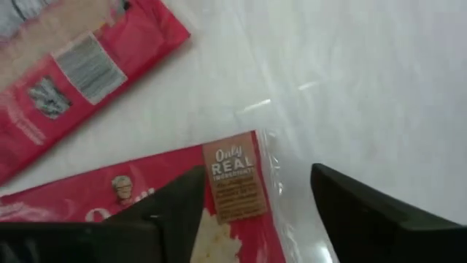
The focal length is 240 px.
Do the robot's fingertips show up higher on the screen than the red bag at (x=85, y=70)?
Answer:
Nope
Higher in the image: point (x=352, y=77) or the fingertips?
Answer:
Point (x=352, y=77)
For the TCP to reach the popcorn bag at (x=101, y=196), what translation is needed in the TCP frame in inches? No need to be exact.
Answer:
Left: 3 inches / down: 1 inch / forward: 0 inches
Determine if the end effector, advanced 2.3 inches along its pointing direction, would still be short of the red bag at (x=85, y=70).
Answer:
Nope
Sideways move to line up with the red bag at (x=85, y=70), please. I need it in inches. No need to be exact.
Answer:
Left: 4 inches
